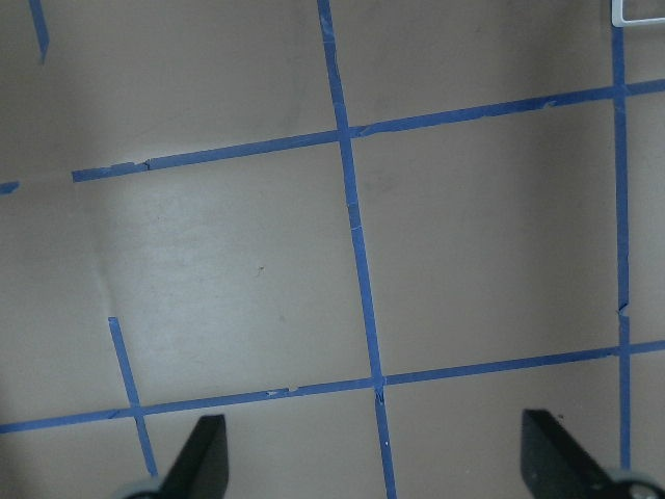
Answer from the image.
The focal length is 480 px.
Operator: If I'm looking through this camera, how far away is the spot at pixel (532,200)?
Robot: I'd say 0.432 m.
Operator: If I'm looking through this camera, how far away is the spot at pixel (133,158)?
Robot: I'd say 0.430 m.
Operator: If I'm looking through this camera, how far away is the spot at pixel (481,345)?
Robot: I'd say 0.464 m.
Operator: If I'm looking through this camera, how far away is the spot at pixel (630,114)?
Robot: I'd say 0.414 m.
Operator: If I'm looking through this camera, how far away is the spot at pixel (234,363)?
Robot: I'd say 0.473 m.
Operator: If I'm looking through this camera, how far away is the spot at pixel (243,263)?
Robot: I'd say 0.451 m.
